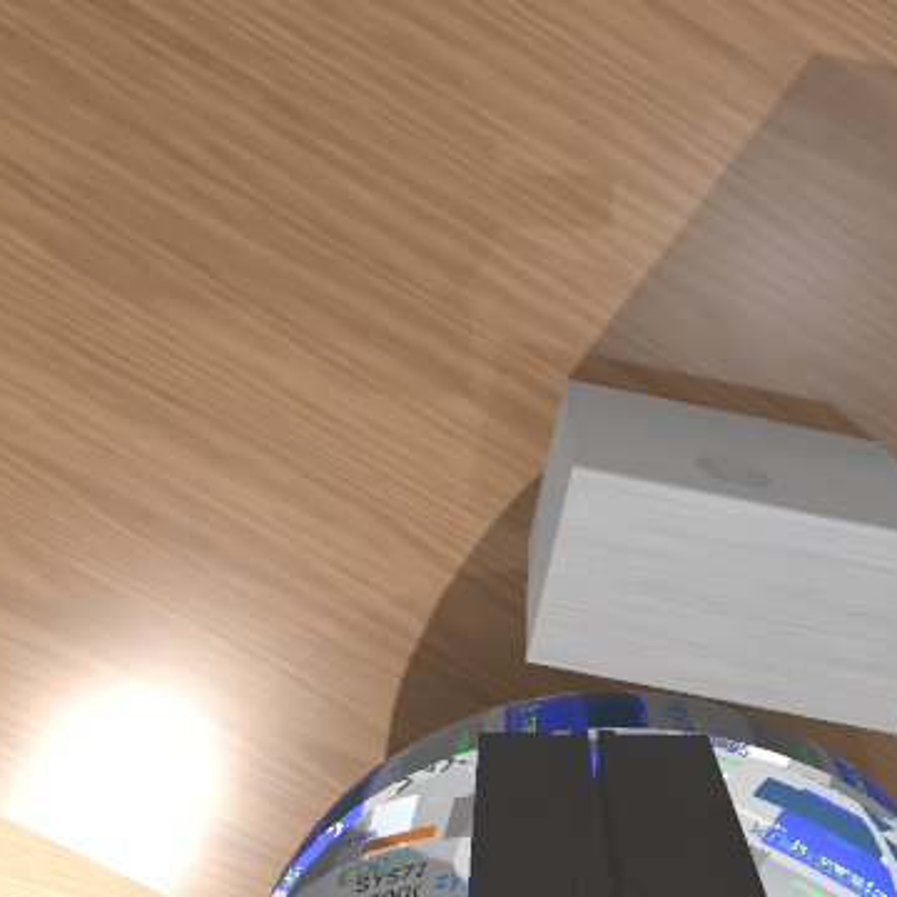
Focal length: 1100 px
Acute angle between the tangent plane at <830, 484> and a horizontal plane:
90°
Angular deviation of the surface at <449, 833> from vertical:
61°
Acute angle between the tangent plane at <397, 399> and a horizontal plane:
0°
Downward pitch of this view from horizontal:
70°
